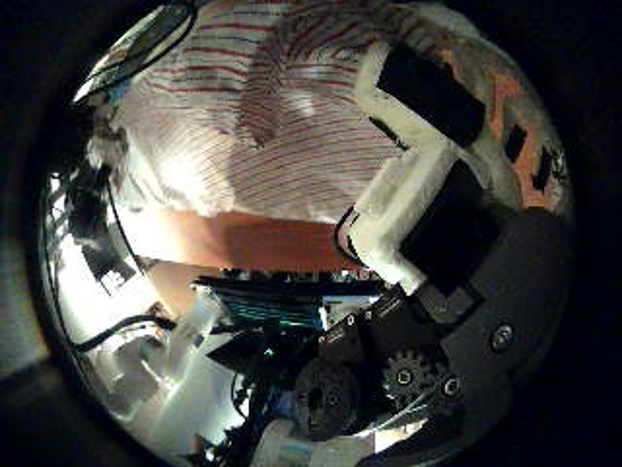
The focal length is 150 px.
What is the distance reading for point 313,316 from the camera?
12.73 inches

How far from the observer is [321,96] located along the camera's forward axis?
9.0cm

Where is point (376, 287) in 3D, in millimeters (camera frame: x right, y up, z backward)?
(142, -116, -269)

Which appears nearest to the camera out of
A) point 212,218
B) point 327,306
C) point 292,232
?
point 292,232

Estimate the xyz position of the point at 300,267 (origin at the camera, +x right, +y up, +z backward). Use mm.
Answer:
(-8, -50, -191)

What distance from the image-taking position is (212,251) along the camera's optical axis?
22.5 cm

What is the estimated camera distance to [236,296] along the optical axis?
1.223 feet

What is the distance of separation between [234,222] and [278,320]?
1.065 ft

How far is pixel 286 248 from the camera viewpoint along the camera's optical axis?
0.181m

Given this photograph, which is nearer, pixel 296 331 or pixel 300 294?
pixel 300 294

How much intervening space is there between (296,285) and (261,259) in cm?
16.5

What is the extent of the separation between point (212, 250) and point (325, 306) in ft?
0.807

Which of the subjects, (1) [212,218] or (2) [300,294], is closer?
(1) [212,218]

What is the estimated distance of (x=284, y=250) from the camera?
0.183 m

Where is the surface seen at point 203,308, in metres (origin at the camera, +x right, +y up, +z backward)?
(-0.329, -0.251, -0.371)

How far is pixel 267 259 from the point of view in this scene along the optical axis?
199 millimetres

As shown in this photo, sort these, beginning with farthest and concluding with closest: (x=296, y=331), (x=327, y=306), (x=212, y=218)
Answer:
(x=296, y=331) → (x=327, y=306) → (x=212, y=218)

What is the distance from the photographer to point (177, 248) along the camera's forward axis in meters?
0.258

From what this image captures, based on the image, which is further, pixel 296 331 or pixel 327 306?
pixel 296 331

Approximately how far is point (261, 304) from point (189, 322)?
0.242 metres

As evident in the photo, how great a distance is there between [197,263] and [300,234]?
0.248m

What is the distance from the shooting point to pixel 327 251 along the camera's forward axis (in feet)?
0.556

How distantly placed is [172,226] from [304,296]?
0.316 metres
